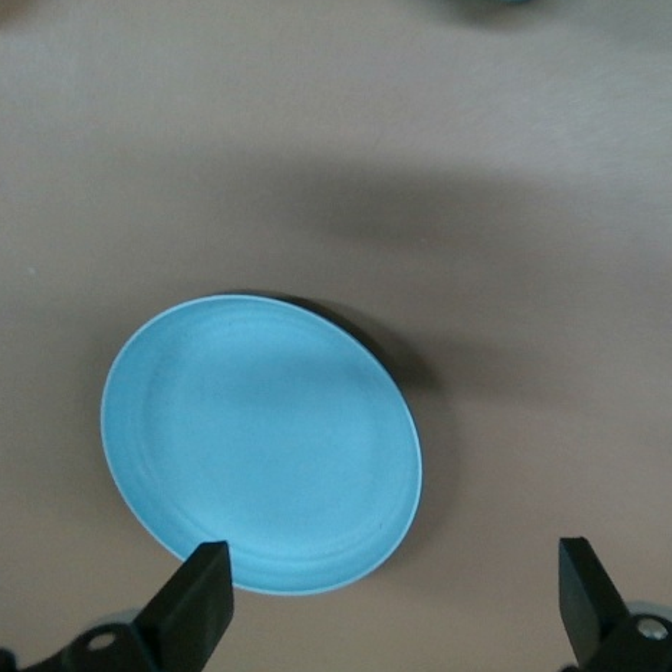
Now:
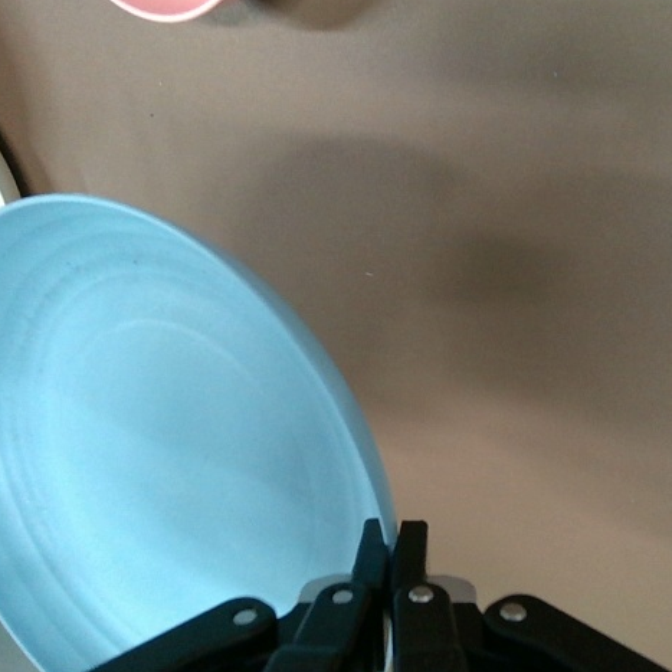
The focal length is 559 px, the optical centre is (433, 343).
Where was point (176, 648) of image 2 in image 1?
on the gripper
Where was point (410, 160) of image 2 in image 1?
[64, 157]
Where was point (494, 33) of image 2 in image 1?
[129, 48]
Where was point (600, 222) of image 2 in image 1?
[233, 212]
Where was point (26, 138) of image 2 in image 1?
out of view
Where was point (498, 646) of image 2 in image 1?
on the gripper
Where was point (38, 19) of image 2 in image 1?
out of view
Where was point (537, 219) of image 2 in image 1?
[181, 211]
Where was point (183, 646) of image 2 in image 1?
on the gripper
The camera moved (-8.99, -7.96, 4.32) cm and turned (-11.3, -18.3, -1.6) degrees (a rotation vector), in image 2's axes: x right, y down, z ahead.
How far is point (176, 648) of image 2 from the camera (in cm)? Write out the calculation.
Match in image 1: it moves with the camera, so can't triangulate
Depth ≈ 9.9 cm
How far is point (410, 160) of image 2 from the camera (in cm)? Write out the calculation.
Match in image 1: (64, 157)
Lens distortion: small
With the camera's turn undone = (64, 157) rotated by (11.3, 18.3, 1.6) degrees = (269, 54)
Parallax in x = 269 - 410 = -141 px
Pixels from centre = 269 - 433 = -164 px
Depth = (focal length · move right - pixels from centre · move ahead) / parallax = (559 · (-8.99) - (-164) · 4.32) / (-141) = (-5025.41 - (-708.48)) / (-141) = -4316.93 / (-141) = 30.6 cm
